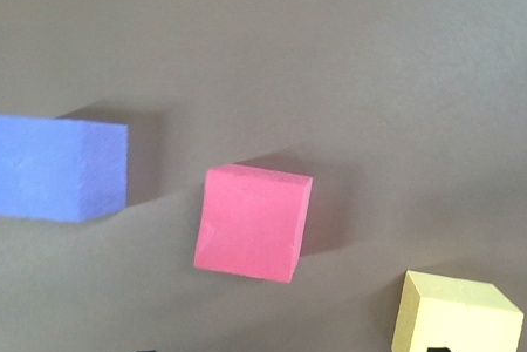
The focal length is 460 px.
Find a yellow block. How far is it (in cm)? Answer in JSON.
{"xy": [457, 333], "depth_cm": 26.8}
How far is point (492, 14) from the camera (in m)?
0.301
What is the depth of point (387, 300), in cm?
32.7
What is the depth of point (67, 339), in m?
0.342
